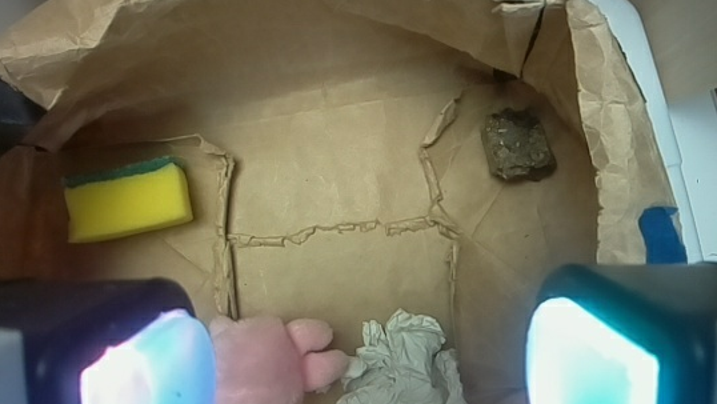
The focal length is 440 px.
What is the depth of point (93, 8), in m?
0.133
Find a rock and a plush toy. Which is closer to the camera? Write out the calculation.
Rock: at (517, 144), depth ~ 20.0 cm
Plush toy: at (268, 368), depth ~ 16.5 cm
Compare the depths: 16.5 < 20.0
Answer: plush toy
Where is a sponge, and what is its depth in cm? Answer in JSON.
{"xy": [125, 200], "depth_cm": 19.3}
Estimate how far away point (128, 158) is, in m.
0.219
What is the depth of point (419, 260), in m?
0.214
